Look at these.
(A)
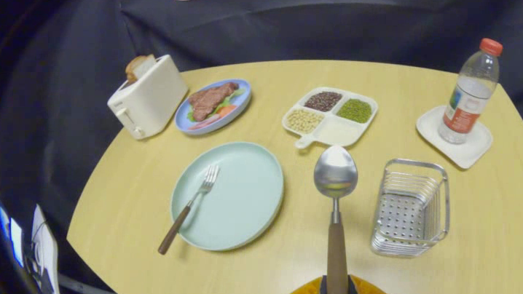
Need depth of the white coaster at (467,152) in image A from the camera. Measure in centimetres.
28.9 cm
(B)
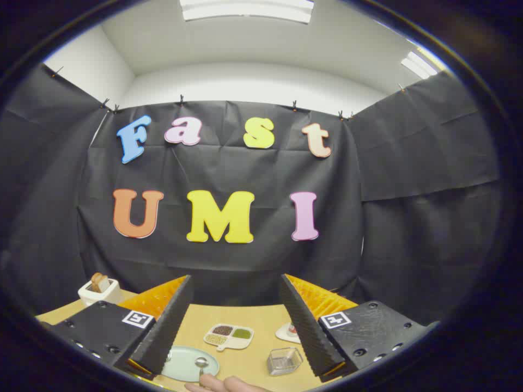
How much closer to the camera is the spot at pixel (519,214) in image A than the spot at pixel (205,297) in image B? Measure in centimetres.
58.2 cm
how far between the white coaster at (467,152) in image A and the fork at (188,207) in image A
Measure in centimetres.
49.2 cm
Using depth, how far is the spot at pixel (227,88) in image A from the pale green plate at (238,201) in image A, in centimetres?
35.1 cm
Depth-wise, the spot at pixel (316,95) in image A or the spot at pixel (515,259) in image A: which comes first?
The spot at pixel (515,259) in image A
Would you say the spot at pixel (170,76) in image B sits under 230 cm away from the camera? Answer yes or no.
Yes
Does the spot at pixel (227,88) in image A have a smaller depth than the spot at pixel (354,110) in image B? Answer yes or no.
Yes
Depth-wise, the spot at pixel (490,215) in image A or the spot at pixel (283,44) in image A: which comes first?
The spot at pixel (490,215) in image A
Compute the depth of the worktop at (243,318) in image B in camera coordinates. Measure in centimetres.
56.4 cm
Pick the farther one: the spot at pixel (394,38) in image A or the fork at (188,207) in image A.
The spot at pixel (394,38) in image A
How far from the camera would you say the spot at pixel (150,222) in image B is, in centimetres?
78.0 cm
